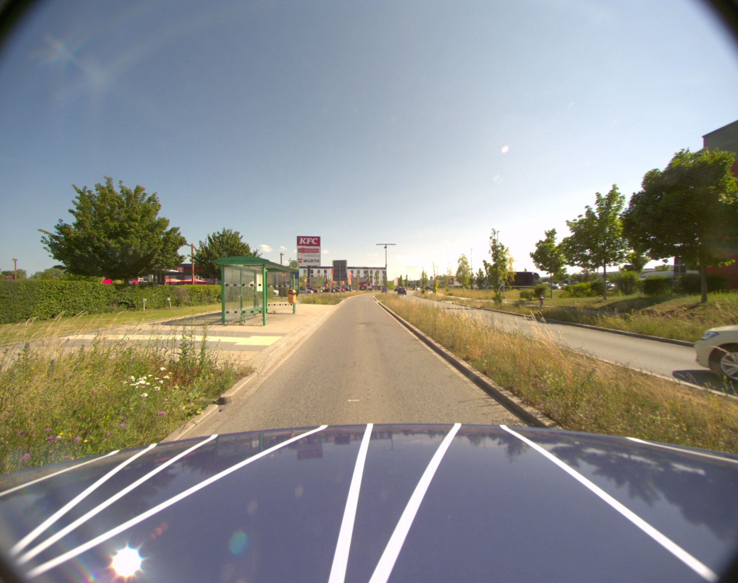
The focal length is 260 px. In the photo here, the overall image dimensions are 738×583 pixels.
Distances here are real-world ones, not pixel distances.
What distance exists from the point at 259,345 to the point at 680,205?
1938 cm

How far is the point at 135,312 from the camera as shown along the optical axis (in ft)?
43.0

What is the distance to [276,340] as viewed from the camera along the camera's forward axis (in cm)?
796

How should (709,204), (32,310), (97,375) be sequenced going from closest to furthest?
(97,375)
(32,310)
(709,204)

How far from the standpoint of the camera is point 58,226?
12041 mm

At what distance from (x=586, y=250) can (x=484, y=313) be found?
9.78 meters

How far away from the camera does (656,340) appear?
8.21 meters

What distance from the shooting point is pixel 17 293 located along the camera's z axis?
8.59 meters

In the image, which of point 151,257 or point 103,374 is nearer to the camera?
point 103,374

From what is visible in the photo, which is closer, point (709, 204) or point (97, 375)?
point (97, 375)

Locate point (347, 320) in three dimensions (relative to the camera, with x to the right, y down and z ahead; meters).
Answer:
(-1.22, 1.37, 13.72)

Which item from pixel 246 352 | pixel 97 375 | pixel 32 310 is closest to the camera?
pixel 97 375

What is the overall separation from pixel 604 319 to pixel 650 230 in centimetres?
578

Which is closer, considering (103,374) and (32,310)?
(103,374)

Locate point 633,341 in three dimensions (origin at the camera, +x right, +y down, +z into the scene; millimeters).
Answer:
(8698, 1550, 8571)

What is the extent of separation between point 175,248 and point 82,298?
521 cm

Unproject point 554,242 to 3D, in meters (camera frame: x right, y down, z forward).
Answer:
(16.84, -4.76, 23.76)

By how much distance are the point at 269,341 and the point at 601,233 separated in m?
22.6

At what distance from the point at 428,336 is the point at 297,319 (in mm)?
7112

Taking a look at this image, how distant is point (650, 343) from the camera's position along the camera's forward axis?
8.16 m

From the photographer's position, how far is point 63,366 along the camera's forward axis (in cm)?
365

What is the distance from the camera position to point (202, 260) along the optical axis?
2248 centimetres

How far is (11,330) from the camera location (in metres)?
8.07
